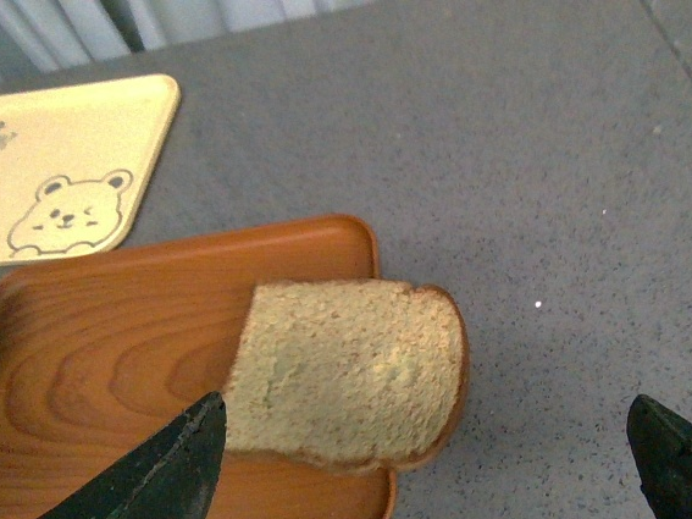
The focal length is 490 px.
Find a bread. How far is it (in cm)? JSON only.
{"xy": [350, 371], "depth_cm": 26.5}
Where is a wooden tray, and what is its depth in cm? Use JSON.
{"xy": [116, 338], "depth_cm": 33.6}
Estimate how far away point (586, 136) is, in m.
0.370
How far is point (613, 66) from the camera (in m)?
0.407
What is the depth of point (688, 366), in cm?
26.8
